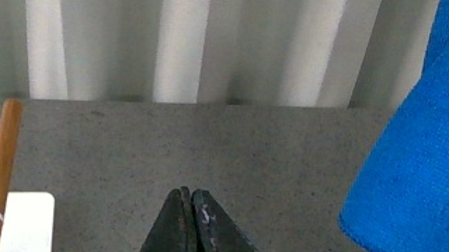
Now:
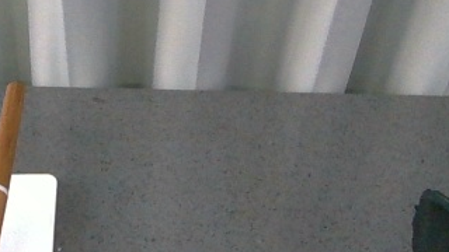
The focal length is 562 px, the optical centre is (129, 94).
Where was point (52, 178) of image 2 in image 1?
[50, 196]
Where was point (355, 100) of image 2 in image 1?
[359, 114]
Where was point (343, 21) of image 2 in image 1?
[347, 35]
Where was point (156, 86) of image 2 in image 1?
[156, 99]
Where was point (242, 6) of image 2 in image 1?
[244, 18]
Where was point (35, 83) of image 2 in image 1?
[33, 95]
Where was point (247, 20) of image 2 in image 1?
[250, 33]
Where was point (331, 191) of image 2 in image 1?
[336, 210]
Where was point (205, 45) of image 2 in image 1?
[207, 58]
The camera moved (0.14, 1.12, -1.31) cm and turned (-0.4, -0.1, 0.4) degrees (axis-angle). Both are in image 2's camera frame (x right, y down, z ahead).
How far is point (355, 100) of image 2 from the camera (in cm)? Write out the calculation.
Same point in image 1: (359, 114)
Lens distortion: small
Corrected for the turn = (359, 114) rotated by (0.4, 0.1, -0.4) degrees = (360, 108)
Parallax in y = 108 - 100 = 8 px, too small to triangulate
Depth ~ 66.5 cm
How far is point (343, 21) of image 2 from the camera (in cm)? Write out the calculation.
Same point in image 1: (347, 35)
Lens distortion: small
Corrected for the turn = (347, 35) rotated by (0.4, 0.1, -0.4) degrees = (348, 29)
Parallax in y = 29 - 21 = 8 px, too small to triangulate
Depth ~ 62.3 cm
